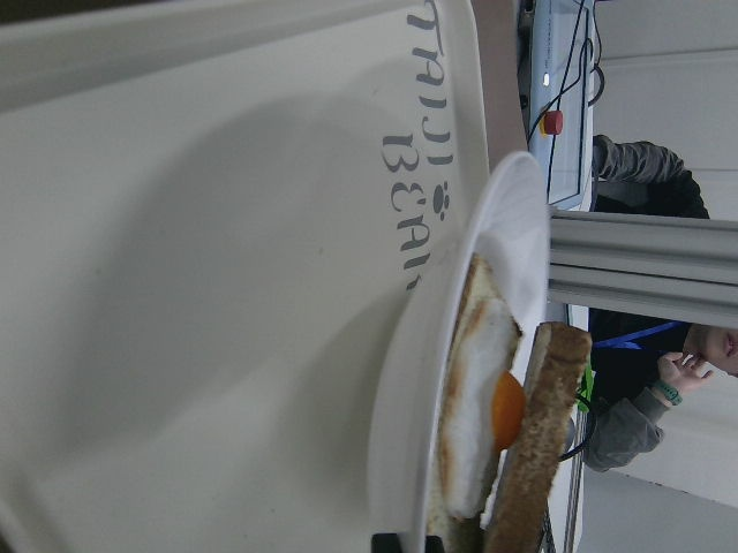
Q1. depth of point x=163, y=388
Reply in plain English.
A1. The depth of point x=163, y=388 is 14.9 centimetres.

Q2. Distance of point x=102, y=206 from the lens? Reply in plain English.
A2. The range from the camera to point x=102, y=206 is 12.8 centimetres.

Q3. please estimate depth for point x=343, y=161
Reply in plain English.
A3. In this image, the depth of point x=343, y=161 is roughly 20.4 centimetres.

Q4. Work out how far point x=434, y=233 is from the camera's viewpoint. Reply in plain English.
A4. Judging by eye, point x=434, y=233 is 27.2 centimetres from the camera.

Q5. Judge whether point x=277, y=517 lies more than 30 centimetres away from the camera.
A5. no

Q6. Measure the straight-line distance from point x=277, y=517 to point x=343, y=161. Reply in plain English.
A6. The direct distance between point x=277, y=517 and point x=343, y=161 works out to 13.5 centimetres.

